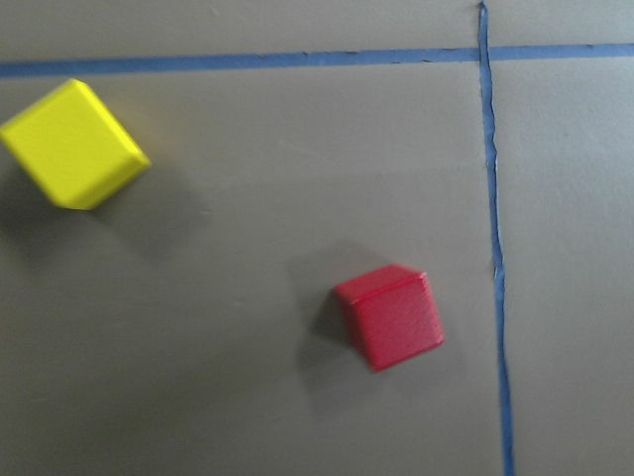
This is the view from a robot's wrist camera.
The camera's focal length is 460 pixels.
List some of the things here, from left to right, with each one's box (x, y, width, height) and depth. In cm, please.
yellow cube: [0, 79, 151, 131], 23.9 cm
red cube: [335, 265, 109, 106], 28.1 cm

